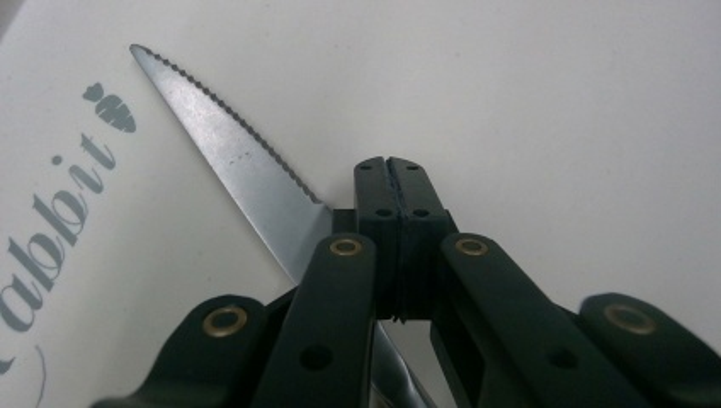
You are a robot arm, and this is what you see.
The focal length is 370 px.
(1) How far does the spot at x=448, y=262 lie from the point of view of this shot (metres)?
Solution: Roughly 0.071 metres from the viewpoint.
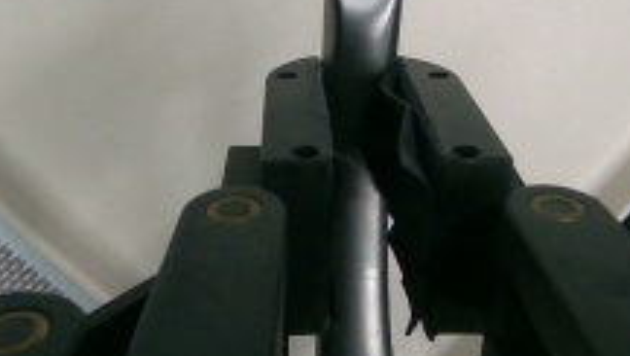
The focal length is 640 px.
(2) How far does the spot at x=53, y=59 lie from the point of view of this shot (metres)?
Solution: Roughly 0.132 metres from the viewpoint.
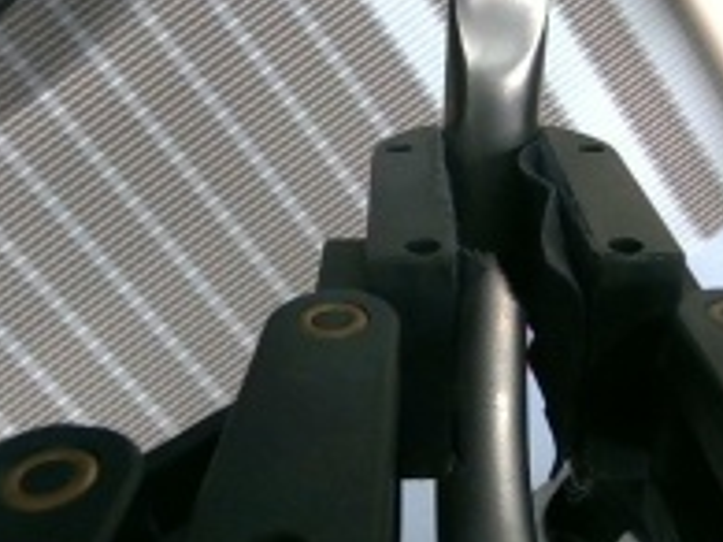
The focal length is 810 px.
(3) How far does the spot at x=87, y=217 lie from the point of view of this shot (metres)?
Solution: Roughly 0.171 metres from the viewpoint.
